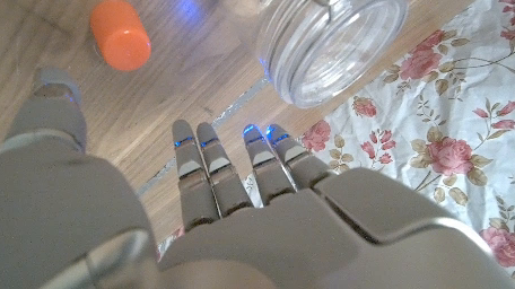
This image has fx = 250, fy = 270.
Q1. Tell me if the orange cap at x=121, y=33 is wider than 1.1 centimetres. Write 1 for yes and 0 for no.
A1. 1

